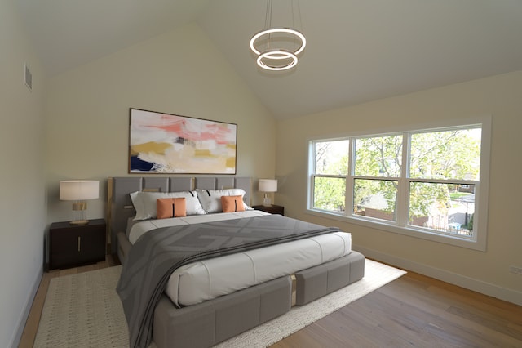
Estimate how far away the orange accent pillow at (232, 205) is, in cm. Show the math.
Edge pixels: (221, 203), (243, 203)
Real size ≈ 37.0 cm
Apparent size = 243 - 221 = 22 px
Focal length ≈ 250 px
Depth = focal length × real size / apparent size = 250 × 37.0 / 22 = 420.5 cm
